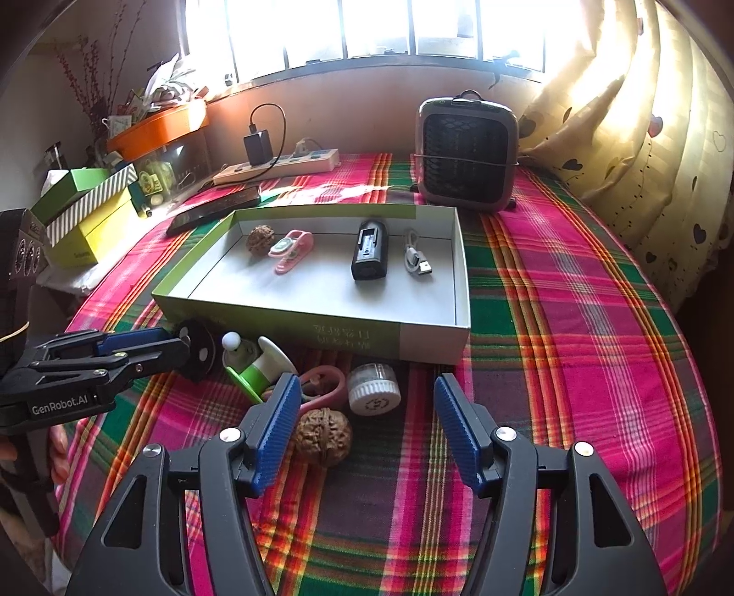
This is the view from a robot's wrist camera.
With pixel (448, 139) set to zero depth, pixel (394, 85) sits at 0.182 metres.
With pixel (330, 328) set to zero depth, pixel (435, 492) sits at -0.046 metres.
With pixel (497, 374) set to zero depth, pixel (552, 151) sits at 0.225 metres.
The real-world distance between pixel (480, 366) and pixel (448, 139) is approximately 0.237 metres.
